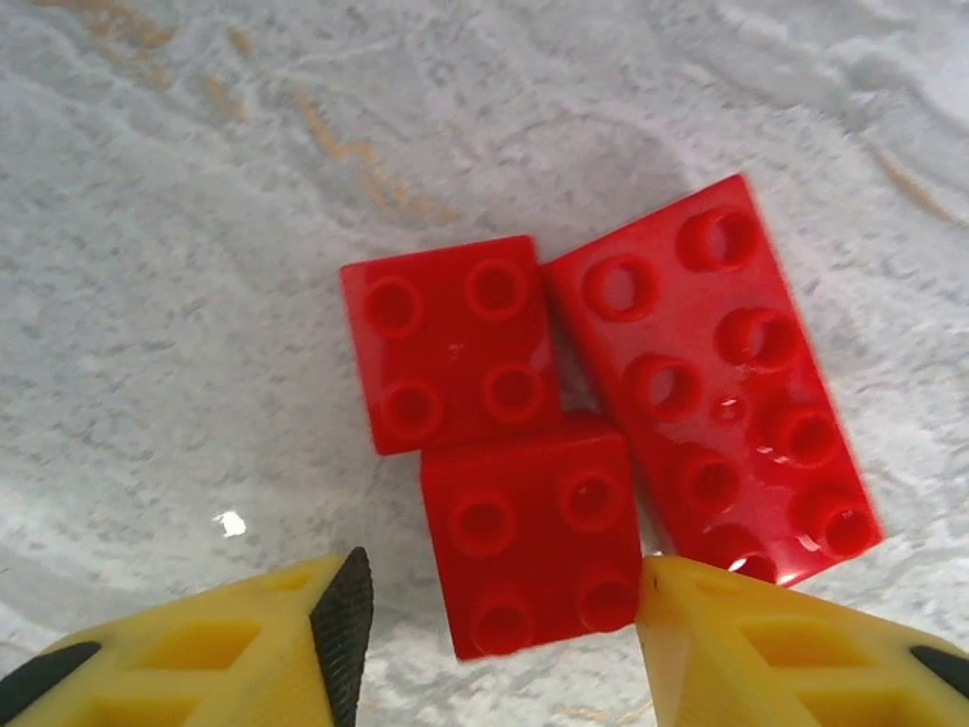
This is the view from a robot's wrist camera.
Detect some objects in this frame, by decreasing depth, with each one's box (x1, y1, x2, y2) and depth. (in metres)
- red rectangular toy brick: [341, 236, 562, 454]; 0.091 m
- red rectangular toy brick: [421, 413, 640, 659]; 0.091 m
- red rectangular toy brick: [545, 176, 883, 585]; 0.089 m

